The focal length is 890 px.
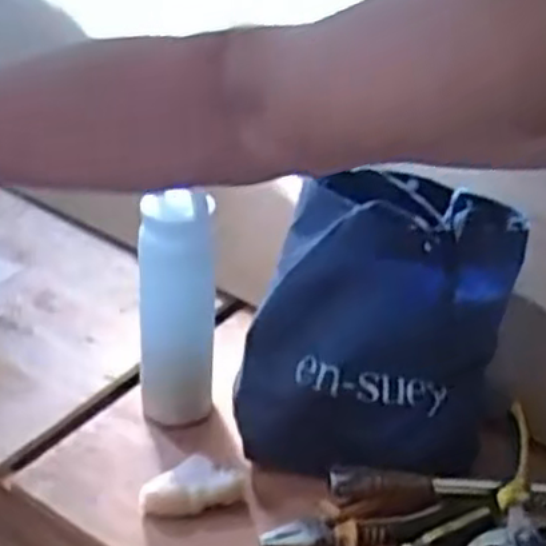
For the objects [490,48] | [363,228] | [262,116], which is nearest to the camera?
[490,48]

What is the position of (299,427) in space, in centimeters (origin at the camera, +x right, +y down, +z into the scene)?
(2.2, 12.9, 75.3)

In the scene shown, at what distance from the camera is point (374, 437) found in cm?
75.6

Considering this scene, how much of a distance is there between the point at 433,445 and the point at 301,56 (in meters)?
0.45

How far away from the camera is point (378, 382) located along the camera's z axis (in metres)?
0.74

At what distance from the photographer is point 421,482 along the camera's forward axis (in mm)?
740

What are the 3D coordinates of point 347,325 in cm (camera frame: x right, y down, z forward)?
(5.9, 4.1, 71.4)

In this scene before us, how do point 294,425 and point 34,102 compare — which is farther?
point 294,425

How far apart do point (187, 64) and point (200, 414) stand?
464 mm

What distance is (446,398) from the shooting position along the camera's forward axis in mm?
752

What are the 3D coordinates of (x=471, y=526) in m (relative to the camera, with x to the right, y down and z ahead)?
(0.155, 0.197, 0.712)

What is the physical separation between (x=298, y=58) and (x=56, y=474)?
49.2 centimetres

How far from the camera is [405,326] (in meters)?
0.71

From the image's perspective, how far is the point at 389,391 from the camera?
0.74 metres

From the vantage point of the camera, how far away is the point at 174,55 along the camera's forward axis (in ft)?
1.46

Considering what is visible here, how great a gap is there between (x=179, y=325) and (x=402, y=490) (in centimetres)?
23.4

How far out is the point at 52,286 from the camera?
98.6cm

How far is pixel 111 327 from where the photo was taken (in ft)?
3.11

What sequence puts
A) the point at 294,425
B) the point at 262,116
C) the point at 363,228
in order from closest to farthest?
the point at 262,116, the point at 363,228, the point at 294,425

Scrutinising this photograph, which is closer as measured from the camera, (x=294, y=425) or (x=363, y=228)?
(x=363, y=228)

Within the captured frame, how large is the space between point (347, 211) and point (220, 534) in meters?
0.28

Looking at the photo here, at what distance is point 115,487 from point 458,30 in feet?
1.70

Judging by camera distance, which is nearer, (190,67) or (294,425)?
(190,67)
